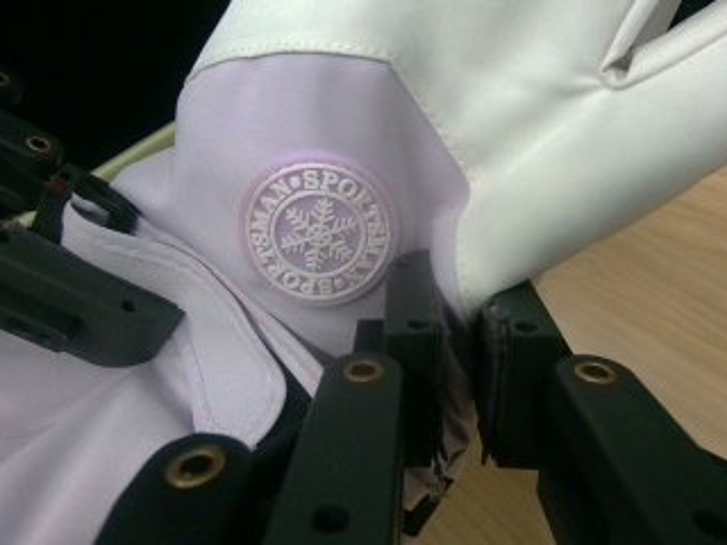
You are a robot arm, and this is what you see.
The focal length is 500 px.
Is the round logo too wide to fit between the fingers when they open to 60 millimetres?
No
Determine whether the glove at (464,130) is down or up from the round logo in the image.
up
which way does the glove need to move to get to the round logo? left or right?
left
